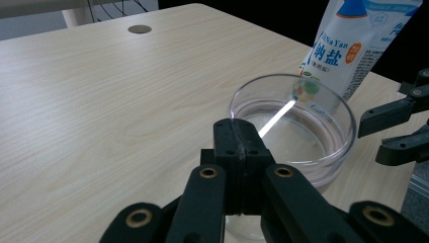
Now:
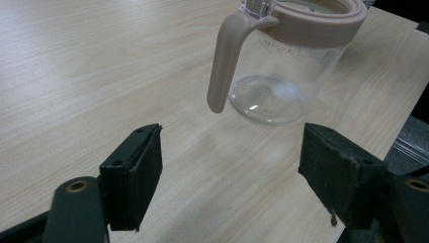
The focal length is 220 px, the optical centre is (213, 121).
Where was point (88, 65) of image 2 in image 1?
[69, 173]
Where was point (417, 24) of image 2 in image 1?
[399, 85]
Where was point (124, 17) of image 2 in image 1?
[111, 102]
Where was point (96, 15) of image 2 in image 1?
[82, 102]
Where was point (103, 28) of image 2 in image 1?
[88, 119]
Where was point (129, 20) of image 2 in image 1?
[115, 106]
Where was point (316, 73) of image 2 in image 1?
hidden
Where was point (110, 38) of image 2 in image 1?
[95, 133]
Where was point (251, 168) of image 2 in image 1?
out of view
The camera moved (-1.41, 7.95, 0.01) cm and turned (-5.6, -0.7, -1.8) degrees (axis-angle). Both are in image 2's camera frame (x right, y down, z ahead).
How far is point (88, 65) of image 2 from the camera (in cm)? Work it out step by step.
Same point in image 1: (69, 173)
Lens distortion: small
With the camera's turn undone = (69, 173) rotated by (5.6, 0.7, 1.8) degrees = (74, 146)
Shift in y = 146 - 65 = 81 px
Pixels from centre = 146 - 121 = 25 px
Depth = (focal length × move down - pixels from centre × move ahead) / shift = (220 × 7.95 - 25 × 0.01) / 81 = (1749 - 0.25) / 81 = 1748.75 / 81 = 21.6 cm
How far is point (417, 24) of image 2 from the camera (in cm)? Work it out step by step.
Same point in image 1: (399, 85)
Lens distortion: small
With the camera's turn undone = (399, 85) rotated by (5.6, 0.7, 1.8) degrees = (409, 68)
Shift in y = 68 - 24 = 44 px
Pixels from centre = 68 - 121 = -53 px
Depth = (focal length × move down - pixels from centre × move ahead) / shift = (220 × 7.95 - (-53) × 0.01) / 44 = (1749 - (-0.53)) / 44 = 1749.53 / 44 = 39.8 cm
